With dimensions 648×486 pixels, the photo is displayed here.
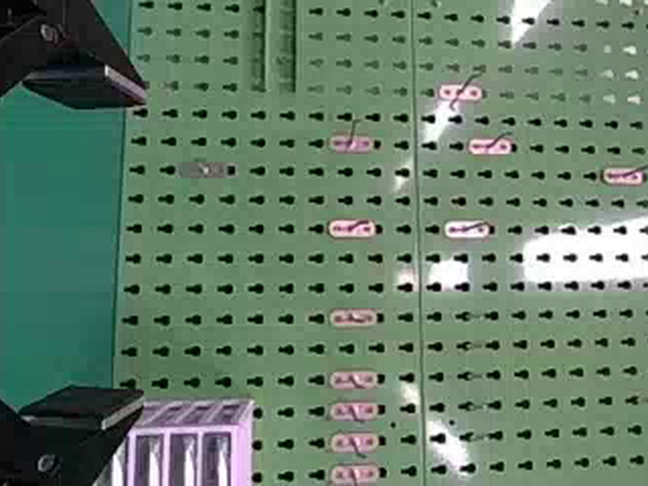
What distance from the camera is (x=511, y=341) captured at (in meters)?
0.729

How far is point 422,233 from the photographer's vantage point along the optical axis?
746 mm

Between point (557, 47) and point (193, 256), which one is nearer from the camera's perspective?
point (193, 256)

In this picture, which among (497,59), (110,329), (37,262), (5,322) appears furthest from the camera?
(497,59)

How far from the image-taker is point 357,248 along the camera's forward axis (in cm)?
73.9

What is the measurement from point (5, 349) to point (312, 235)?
433 mm

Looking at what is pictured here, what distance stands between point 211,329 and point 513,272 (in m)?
0.519

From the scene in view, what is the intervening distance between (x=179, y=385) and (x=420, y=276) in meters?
0.431

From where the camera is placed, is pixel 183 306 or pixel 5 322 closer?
pixel 5 322

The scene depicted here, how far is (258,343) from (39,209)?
0.359 meters

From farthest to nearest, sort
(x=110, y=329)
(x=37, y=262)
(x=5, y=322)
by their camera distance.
(x=110, y=329) > (x=37, y=262) > (x=5, y=322)

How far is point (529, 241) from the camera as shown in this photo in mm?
751

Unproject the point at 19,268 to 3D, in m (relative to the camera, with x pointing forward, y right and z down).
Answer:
(0.483, -0.327, 0.027)

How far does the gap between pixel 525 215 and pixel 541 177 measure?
0.084 metres

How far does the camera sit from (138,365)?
0.705 meters

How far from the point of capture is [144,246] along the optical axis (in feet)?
2.386

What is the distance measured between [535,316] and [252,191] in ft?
1.745

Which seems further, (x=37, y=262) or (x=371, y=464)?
(x=371, y=464)

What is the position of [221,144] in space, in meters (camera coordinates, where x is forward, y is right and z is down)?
(0.754, -0.173, -0.167)

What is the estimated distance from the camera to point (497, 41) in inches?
31.25

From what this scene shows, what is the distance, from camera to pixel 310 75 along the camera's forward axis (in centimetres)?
77.2

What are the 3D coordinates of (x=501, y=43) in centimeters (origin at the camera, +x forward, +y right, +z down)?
(80.1, 33.3, -37.4)

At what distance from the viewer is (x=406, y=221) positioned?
2.450 feet
